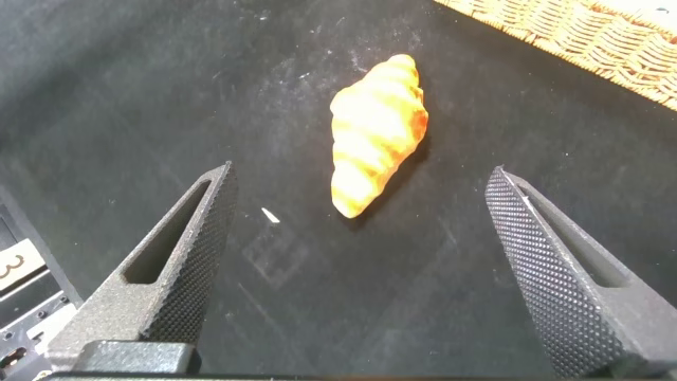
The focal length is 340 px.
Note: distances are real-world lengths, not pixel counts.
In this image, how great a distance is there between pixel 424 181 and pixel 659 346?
9.14 inches

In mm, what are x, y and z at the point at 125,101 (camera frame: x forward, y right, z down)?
(412, -255, -112)

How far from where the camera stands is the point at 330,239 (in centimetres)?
30.1

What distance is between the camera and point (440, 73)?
0.320 metres

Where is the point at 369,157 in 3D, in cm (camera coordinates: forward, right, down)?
(27.5, 2.7, -3.0)

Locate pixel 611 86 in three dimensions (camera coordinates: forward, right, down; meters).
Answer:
(0.278, 0.226, -0.088)

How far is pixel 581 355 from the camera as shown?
77mm

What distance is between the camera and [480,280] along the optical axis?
10.30 inches

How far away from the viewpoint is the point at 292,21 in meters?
0.383

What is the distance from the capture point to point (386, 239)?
28.9 centimetres

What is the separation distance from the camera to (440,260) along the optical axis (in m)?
0.273

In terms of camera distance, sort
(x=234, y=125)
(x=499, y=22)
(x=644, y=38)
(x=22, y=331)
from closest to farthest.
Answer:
(x=644, y=38), (x=499, y=22), (x=234, y=125), (x=22, y=331)

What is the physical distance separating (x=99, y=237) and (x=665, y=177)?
0.511 m

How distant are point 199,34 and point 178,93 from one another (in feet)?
0.268

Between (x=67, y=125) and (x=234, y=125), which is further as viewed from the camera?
(x=67, y=125)

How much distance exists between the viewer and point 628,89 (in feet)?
0.899

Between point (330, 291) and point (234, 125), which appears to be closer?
point (330, 291)

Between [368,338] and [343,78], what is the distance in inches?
9.51

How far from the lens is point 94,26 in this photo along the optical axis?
46.7cm

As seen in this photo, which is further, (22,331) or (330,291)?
(22,331)

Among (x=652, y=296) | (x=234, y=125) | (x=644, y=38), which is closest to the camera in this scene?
(x=652, y=296)

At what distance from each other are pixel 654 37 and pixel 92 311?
33.4cm

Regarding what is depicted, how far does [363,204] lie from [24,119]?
1.546 ft
